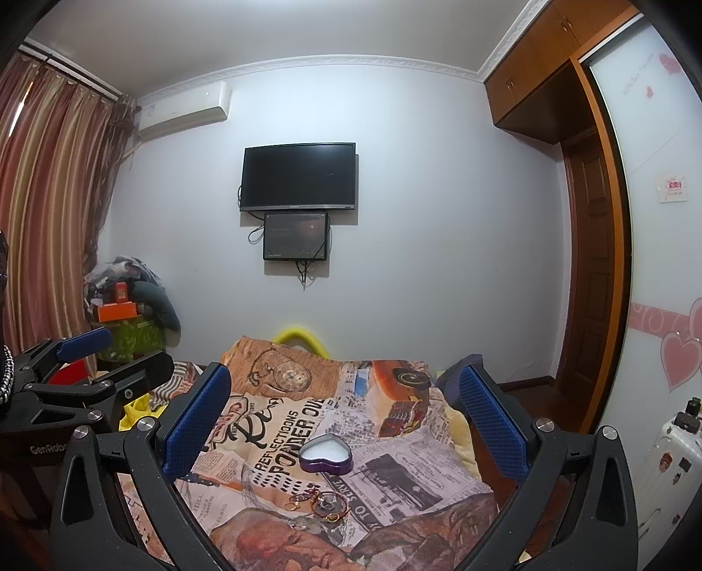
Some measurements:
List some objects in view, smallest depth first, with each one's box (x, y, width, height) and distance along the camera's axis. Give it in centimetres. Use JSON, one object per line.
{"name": "purple heart-shaped box", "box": [299, 434, 54, 41], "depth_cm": 45.9}
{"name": "orange box", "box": [97, 302, 40, 20], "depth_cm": 122.8}
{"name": "brown wooden door", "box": [485, 64, 31, 59], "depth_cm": 133.3}
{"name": "white air conditioner", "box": [139, 81, 93, 59], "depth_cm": 145.2}
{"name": "black flat-screen television", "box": [240, 143, 116, 68], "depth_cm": 157.3}
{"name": "small black monitor", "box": [263, 211, 66, 50], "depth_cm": 160.3}
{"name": "yellow curved tube", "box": [272, 327, 59, 32], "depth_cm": 170.5}

